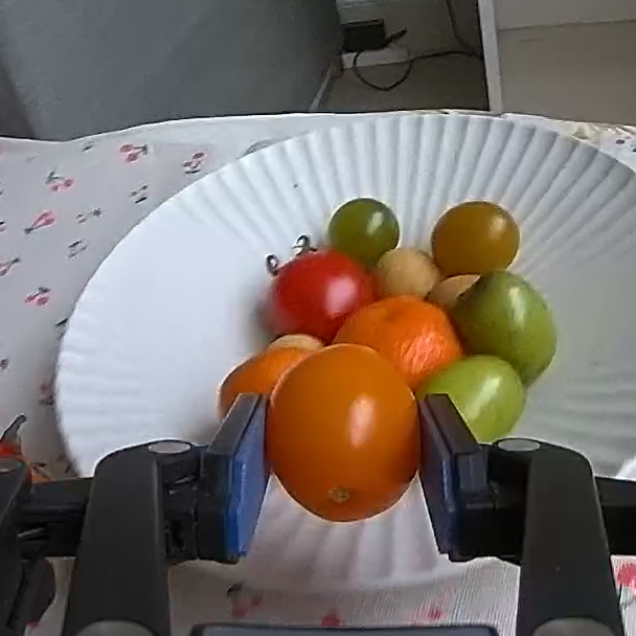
Prompt: To centre the orange fruit near <414, 336> in the shot, which way should the camera pan, left or right?
Response: right

Prompt: Counting pixel columns from the left edge, does the orange fruit near <414, 336> come after the middle column?
Response: yes

